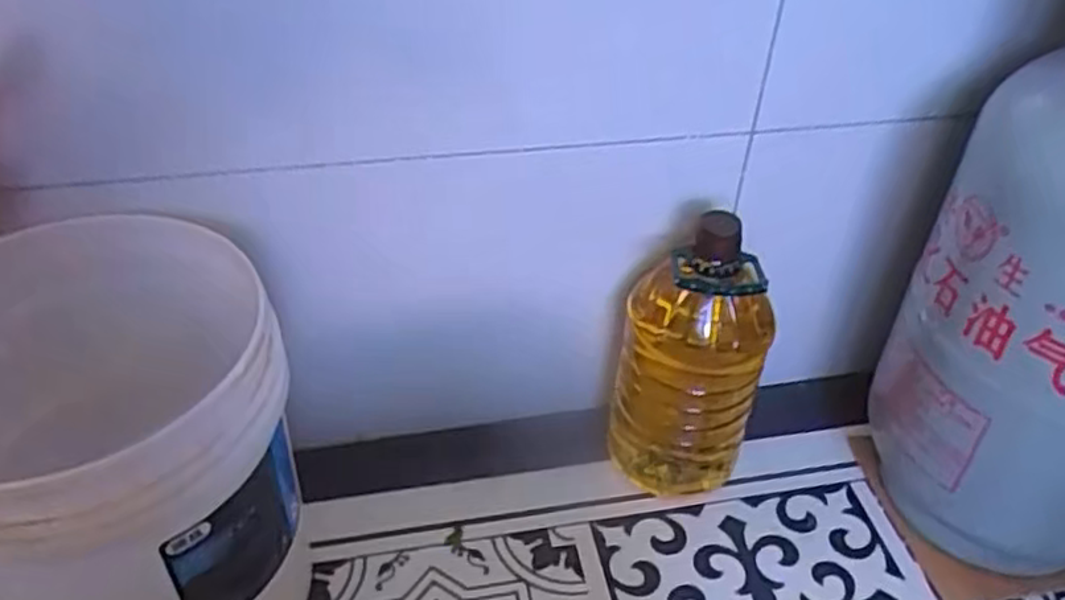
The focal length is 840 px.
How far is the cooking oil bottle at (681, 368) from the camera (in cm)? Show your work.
Edges: (718, 209), (673, 495)
Real size ≈ 30.9 cm
Size in pixels = √((718 − 673)² + (495 − 209)²) = 290 px
Depth = focal length × real size / size in pixels = 840 × 30.9 / 290 = 89.5 cm
